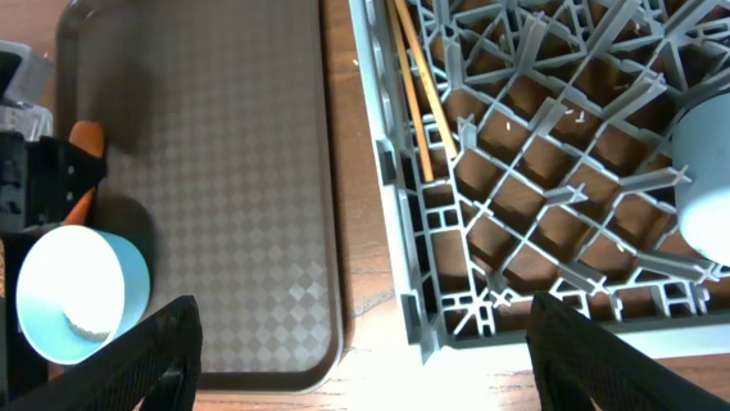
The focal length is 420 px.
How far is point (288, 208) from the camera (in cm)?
37.6
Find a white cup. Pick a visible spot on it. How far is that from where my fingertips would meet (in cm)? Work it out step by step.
Where the fingertips would meet: pixel (367, 330), depth ≈ 9.5 cm
White cup: pixel (82, 288), depth ≈ 40.2 cm
Ahead = object depth - fingertip depth = 40.2 - 9.5 = 30.7 cm
Right of the fingertips ≈ -27.8 cm
Down from the fingertips ≈ 7.3 cm
Distance = √(ahead² + right² + down²) = √(30.7² + (-27.8)² + 7.3²) = 42.1 cm
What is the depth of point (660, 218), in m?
0.301
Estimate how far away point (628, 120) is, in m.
0.309
